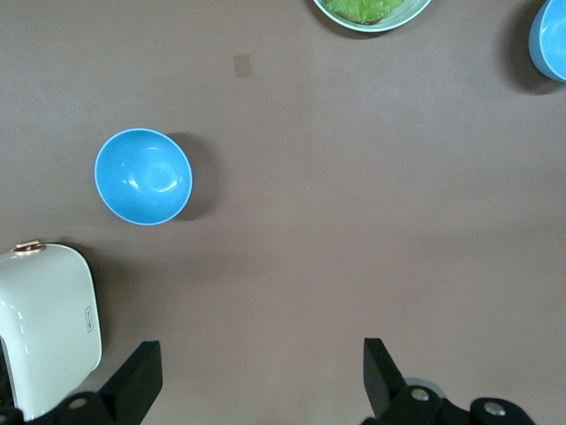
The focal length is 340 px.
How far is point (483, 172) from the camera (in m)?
0.529
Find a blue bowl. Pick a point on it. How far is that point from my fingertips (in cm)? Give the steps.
Where the fingertips would meet: at (264, 346), depth ≈ 16.4 cm
Blue bowl: at (142, 170), depth ≈ 51.5 cm
Forward = object depth − fingertip depth = 51.5 − 16.4 = 35.1 cm
Right of the fingertips ≈ -20.5 cm
Down from the fingertips ≈ -13.1 cm
Total distance = √(forward² + right² + down²) = √(35.1² + (-20.5)² + (-13.1)²) = 42.7 cm
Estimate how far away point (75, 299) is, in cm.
50.4
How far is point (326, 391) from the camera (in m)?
0.615
